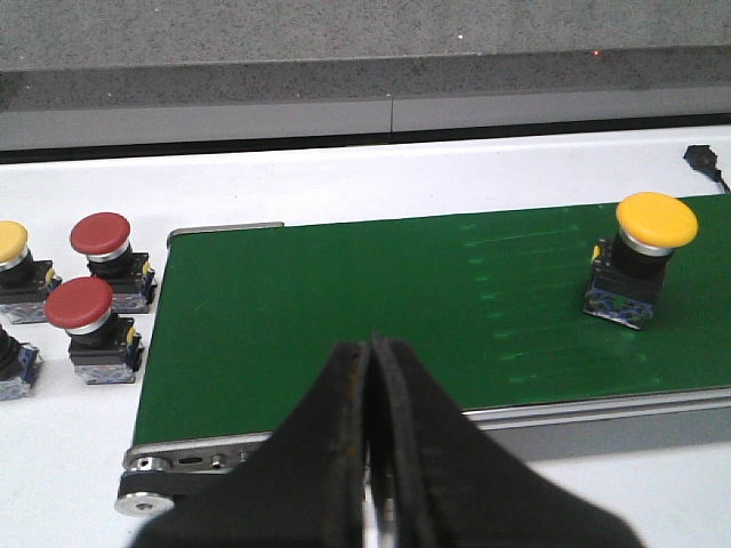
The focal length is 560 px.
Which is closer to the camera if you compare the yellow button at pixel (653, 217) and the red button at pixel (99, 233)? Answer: The yellow button
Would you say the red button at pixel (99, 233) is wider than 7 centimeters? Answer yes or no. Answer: No
